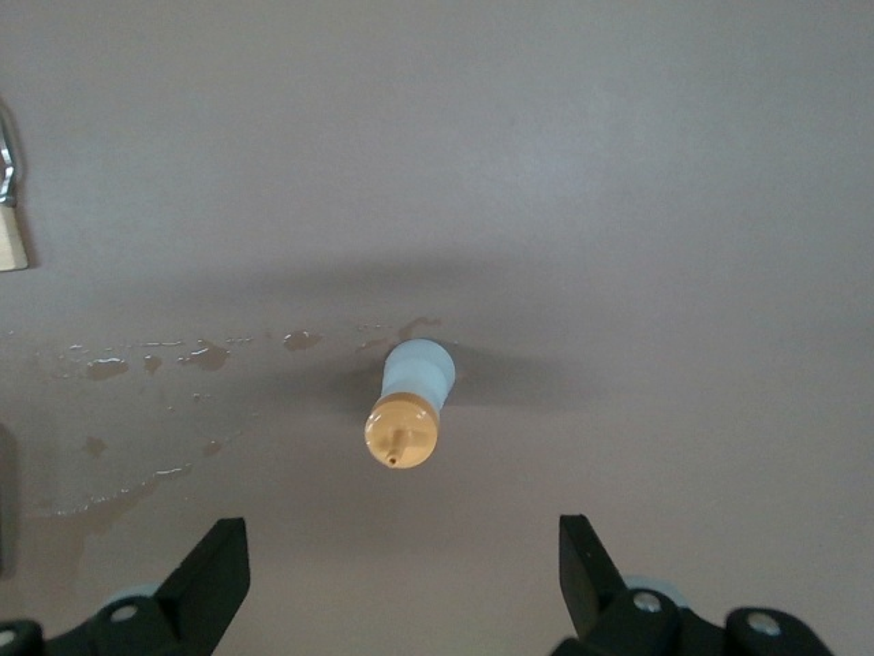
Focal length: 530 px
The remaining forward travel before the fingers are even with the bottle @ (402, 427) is 21.5 centimetres.
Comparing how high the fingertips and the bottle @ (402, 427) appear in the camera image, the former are lower.
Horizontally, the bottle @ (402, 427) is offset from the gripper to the left.
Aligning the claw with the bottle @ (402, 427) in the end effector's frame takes 1.5 centimetres left and 3.5 centimetres down.
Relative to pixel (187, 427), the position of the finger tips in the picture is lower.
